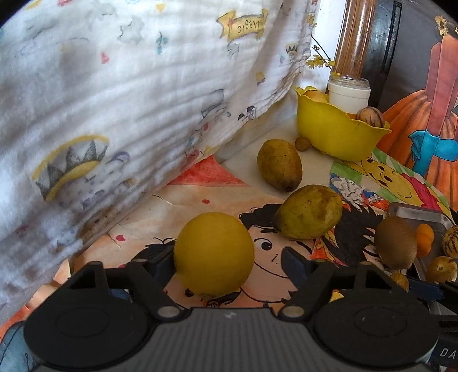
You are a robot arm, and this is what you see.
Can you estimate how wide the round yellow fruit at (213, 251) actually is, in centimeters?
It measures about 4.8 centimeters.
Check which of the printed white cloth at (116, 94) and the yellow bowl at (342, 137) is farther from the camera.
The yellow bowl is farther.
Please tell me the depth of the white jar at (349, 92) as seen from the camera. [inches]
Approximately 11.3 inches.
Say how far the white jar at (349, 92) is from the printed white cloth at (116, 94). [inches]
About 14.0 inches, straight-line.
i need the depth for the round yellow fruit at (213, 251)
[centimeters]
Somewhere near 11.1 centimeters.
